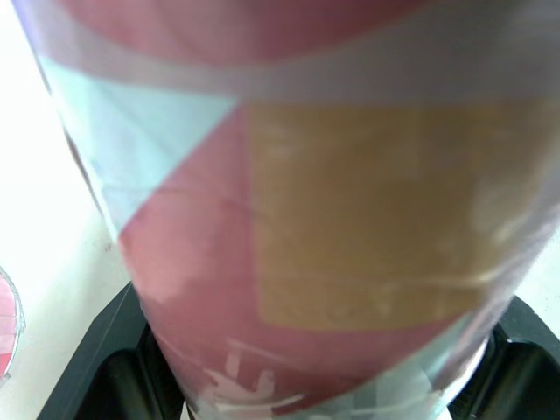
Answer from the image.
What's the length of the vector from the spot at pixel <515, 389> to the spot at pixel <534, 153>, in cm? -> Looks like 4 centimeters.
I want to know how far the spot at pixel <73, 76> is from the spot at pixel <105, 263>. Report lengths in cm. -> Approximately 10 centimeters.
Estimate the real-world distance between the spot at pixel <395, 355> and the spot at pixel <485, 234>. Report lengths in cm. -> 3 centimeters
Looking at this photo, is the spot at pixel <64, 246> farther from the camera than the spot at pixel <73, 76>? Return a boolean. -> true
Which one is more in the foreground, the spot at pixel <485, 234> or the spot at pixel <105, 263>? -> Pretty sure it's the spot at pixel <485, 234>.
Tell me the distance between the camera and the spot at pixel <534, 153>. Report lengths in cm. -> I'd say 6 centimeters.
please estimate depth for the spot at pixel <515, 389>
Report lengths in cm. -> It's roughly 6 centimeters from the lens.
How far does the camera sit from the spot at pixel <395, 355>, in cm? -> 5 centimeters.
